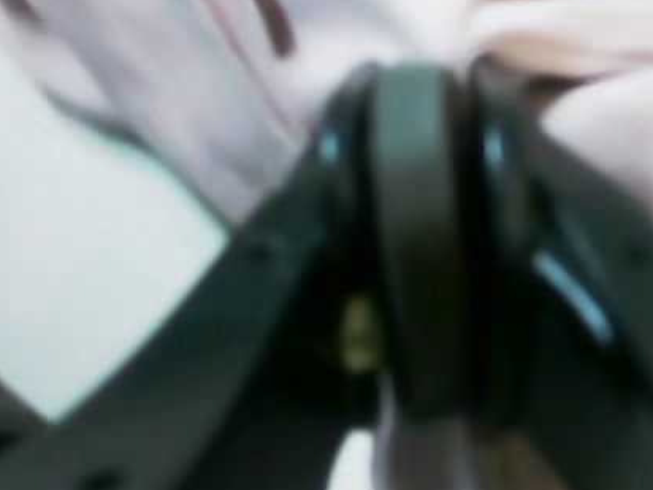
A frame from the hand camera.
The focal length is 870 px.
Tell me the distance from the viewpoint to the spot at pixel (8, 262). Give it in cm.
32.6 centimetres

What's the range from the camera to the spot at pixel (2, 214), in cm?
32.9 centimetres

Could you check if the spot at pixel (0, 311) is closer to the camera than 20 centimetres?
no

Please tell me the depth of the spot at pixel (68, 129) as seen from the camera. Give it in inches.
12.3 inches

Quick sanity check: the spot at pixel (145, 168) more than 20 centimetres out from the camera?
yes

